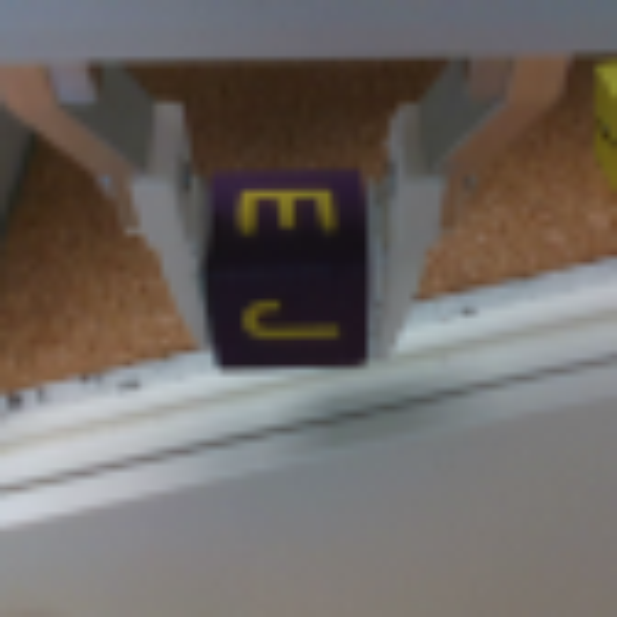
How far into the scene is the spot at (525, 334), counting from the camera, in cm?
25.9 cm or so.
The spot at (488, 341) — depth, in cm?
Around 25.9 cm.
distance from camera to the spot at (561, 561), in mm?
263 mm or so.
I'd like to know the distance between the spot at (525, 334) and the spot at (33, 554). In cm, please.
Approximately 17.6 cm.
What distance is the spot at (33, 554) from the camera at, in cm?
Its depth is about 25.0 cm.
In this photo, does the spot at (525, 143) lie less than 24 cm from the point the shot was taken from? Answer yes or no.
no
